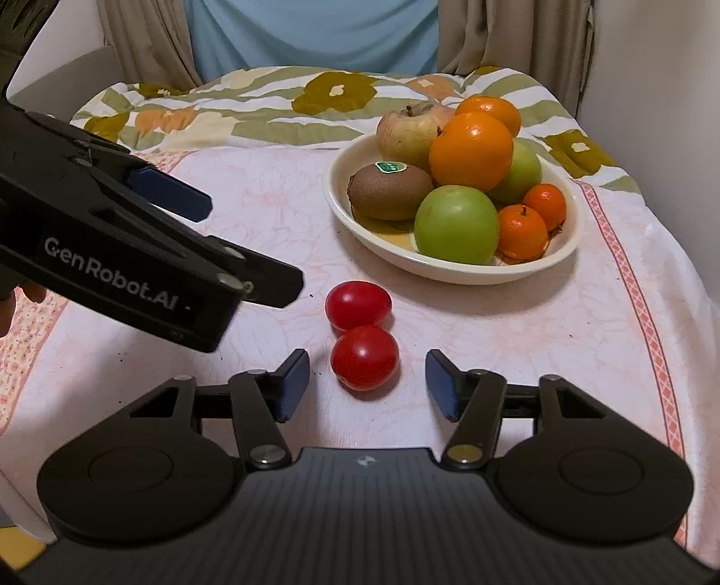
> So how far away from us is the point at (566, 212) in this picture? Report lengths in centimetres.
22.0 centimetres
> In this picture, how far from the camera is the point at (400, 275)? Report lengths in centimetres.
21.3 centimetres
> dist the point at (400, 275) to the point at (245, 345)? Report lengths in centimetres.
10.4 centimetres
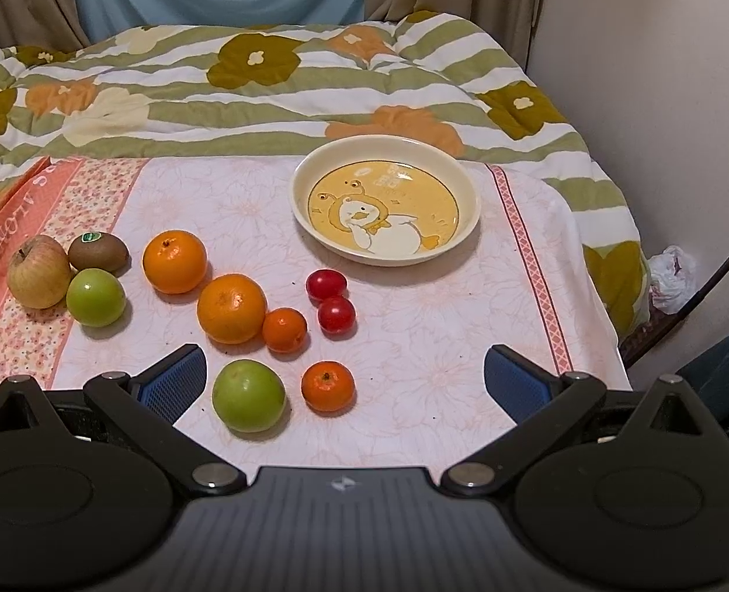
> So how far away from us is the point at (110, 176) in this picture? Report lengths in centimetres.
48.1 centimetres
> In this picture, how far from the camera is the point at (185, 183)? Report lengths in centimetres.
47.9 centimetres
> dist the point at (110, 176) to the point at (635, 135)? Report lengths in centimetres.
115.1 centimetres
